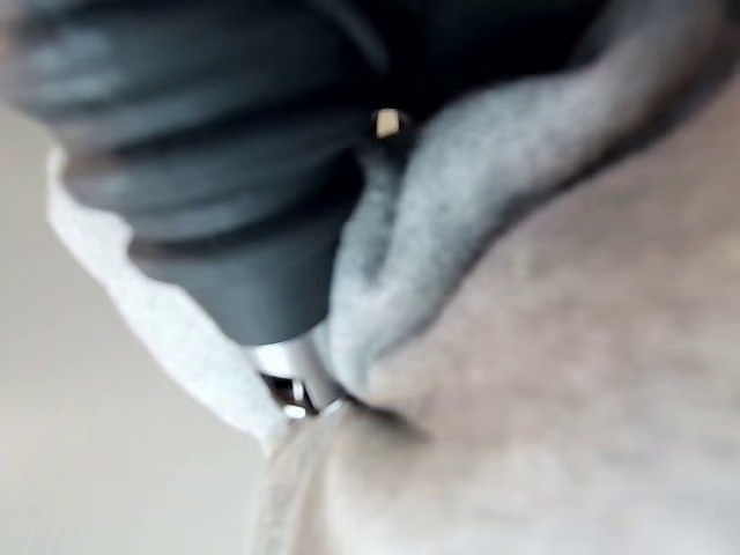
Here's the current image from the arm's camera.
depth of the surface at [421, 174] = 77 mm
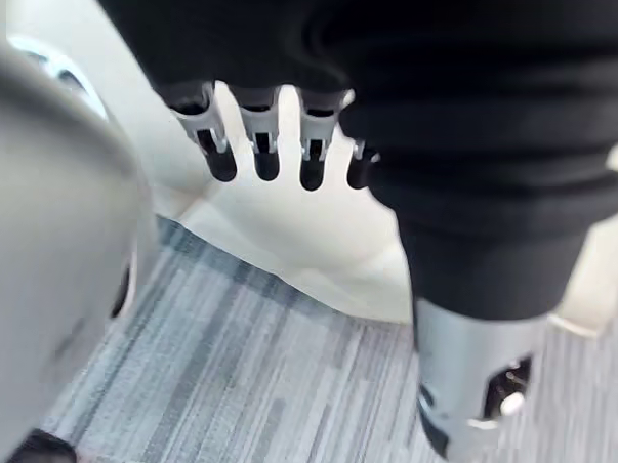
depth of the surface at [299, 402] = 635 mm
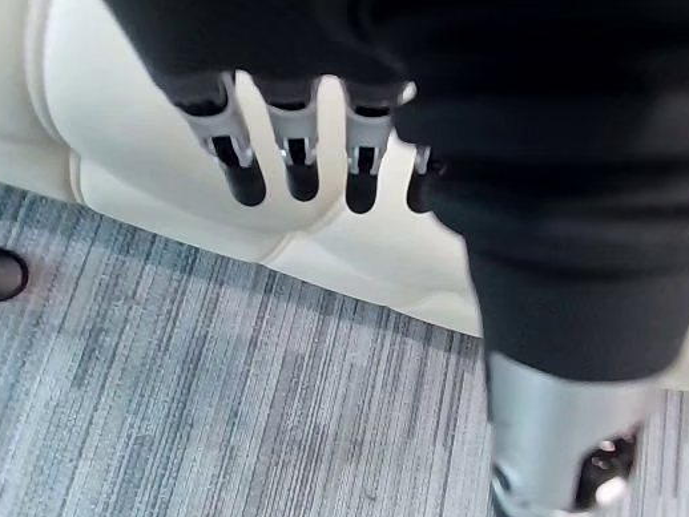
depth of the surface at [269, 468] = 551 mm
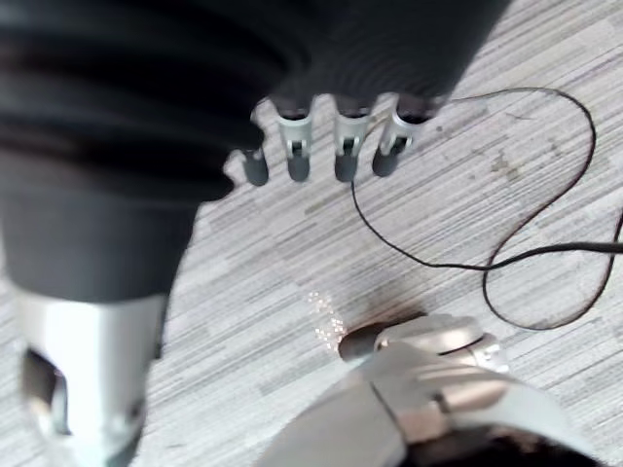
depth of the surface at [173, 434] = 616 mm
